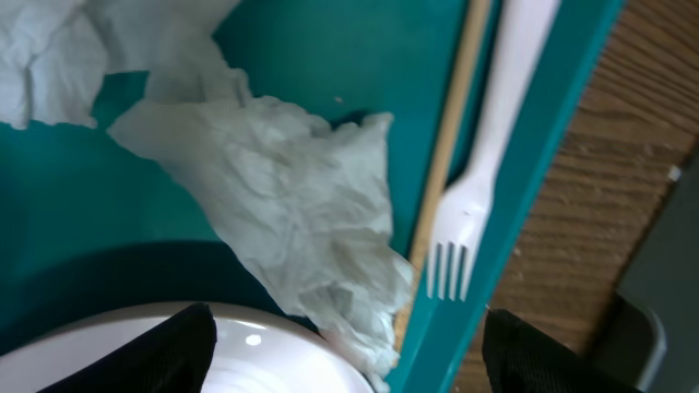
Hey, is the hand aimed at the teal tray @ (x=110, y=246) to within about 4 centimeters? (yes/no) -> no
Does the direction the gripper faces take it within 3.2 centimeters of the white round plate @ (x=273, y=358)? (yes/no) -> no
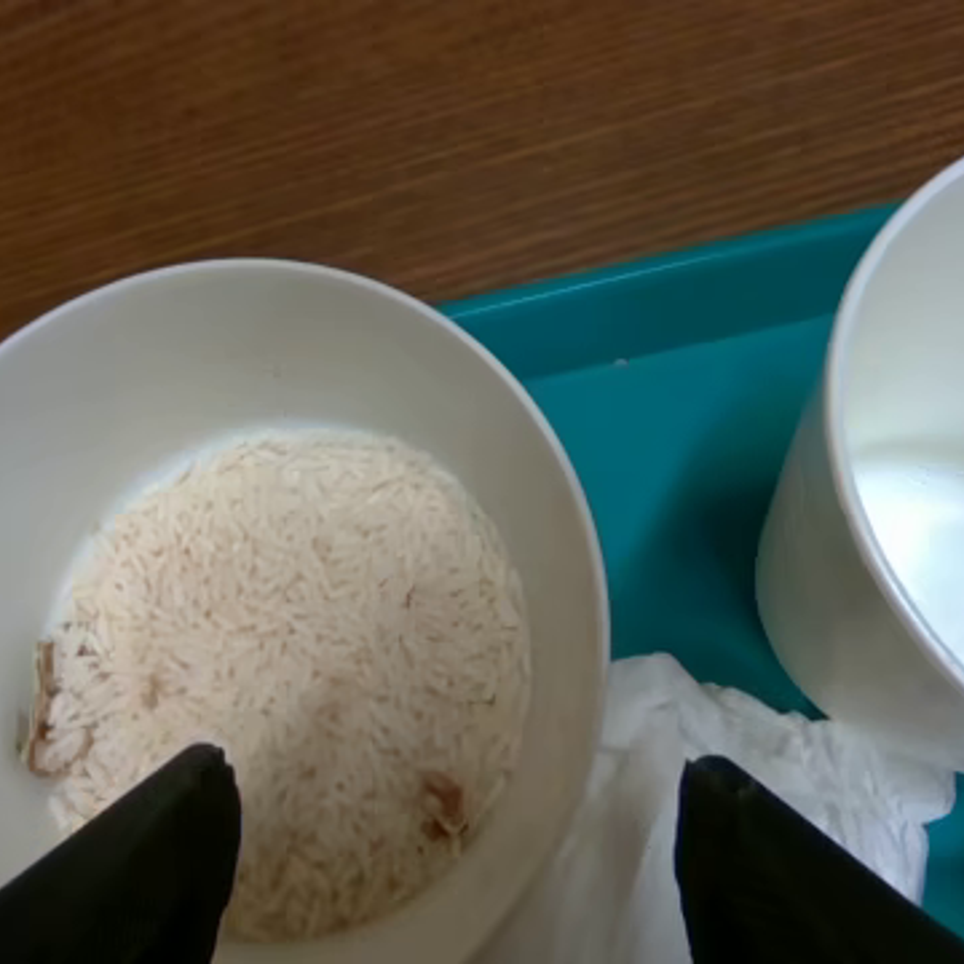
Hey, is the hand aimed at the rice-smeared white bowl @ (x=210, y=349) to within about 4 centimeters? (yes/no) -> no
